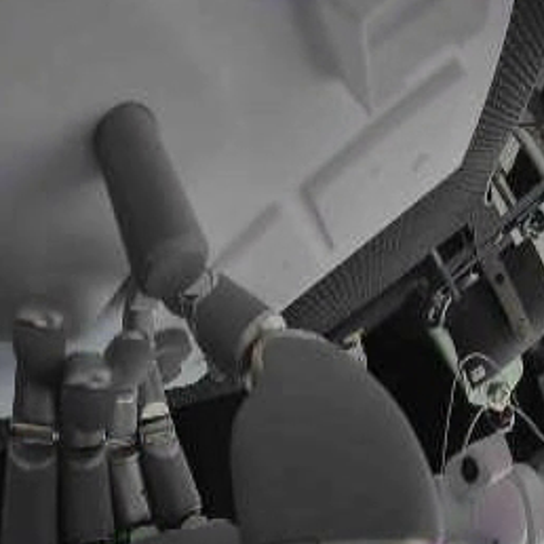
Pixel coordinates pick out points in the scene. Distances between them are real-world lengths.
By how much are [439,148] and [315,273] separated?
0.146 meters

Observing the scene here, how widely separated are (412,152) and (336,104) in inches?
3.78

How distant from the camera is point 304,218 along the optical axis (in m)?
0.184

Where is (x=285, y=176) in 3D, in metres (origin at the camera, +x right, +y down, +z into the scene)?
(0.008, -0.038, 0.142)

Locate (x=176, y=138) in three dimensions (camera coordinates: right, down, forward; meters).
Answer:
(-0.028, -0.035, 0.084)

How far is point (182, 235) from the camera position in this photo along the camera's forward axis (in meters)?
0.050

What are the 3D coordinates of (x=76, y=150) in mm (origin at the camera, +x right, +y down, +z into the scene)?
(-48, -28, 61)

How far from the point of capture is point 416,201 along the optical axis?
0.301m

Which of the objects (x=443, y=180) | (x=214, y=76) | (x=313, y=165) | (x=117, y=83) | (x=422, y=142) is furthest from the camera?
(x=443, y=180)

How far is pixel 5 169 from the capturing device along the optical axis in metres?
0.048

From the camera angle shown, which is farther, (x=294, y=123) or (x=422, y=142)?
(x=422, y=142)

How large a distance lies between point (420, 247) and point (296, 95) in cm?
50.2

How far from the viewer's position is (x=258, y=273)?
0.194 metres

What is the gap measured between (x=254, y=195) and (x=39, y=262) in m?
0.097

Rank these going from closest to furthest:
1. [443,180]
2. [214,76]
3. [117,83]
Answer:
[117,83], [214,76], [443,180]

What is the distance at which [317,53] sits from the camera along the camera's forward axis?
0.316ft

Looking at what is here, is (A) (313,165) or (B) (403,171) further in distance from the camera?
(B) (403,171)

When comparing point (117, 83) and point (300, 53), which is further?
point (300, 53)

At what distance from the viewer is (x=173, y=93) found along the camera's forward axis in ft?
0.236

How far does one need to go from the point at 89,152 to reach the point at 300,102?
0.079 m

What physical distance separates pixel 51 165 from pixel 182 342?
0.526 ft

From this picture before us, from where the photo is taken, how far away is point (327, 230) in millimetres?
213

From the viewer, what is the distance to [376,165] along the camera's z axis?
175 millimetres
